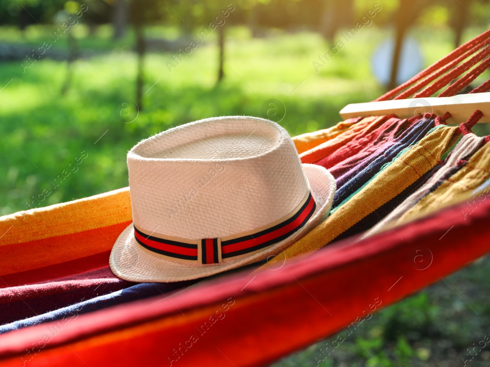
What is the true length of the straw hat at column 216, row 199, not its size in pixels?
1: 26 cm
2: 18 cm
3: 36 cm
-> 1: 26 cm
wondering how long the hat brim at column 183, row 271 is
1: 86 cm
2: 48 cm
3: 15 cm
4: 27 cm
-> 4: 27 cm
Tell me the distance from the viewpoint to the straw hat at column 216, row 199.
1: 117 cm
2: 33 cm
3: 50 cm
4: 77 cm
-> 4: 77 cm
